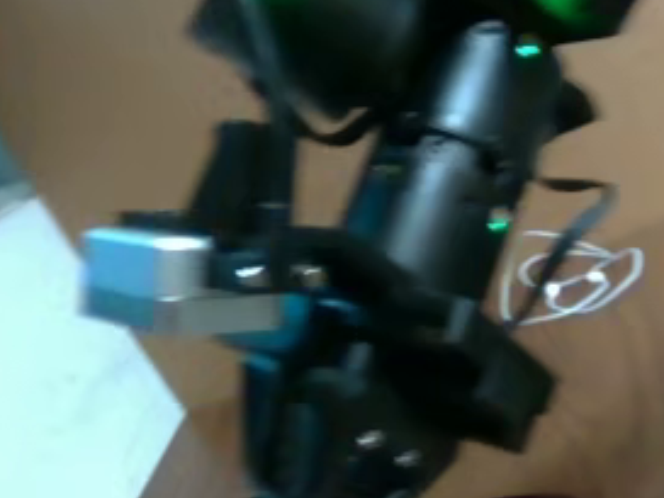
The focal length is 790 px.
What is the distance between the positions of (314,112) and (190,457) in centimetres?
78.0

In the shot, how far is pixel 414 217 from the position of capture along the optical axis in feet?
0.795

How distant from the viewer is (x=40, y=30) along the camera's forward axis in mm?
926

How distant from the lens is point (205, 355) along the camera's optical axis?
106.8 cm

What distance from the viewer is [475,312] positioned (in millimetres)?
212

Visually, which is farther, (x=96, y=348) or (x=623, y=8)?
(x=96, y=348)

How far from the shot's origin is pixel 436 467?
0.249m

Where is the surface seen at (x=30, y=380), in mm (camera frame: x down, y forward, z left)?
(141, 848, 323)

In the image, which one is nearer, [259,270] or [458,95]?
[259,270]

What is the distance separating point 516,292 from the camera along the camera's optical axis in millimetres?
954

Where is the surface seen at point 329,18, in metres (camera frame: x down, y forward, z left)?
(-0.068, 0.237, 0.001)

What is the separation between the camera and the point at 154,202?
3.237ft

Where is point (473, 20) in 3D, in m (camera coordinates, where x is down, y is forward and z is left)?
(-0.075, 0.263, -0.046)

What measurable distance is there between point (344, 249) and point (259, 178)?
0.030m

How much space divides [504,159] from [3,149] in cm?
86.5

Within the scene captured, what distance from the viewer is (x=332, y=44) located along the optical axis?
24.0 cm

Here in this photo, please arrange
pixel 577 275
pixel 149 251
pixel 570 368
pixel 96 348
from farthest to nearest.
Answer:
pixel 96 348
pixel 577 275
pixel 570 368
pixel 149 251

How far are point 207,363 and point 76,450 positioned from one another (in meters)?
0.245

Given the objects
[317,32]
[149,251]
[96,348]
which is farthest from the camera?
[96,348]

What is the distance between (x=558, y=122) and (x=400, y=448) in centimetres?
12.4

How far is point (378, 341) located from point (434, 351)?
17mm

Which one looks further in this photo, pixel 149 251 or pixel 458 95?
pixel 458 95

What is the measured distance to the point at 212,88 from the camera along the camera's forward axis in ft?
3.050
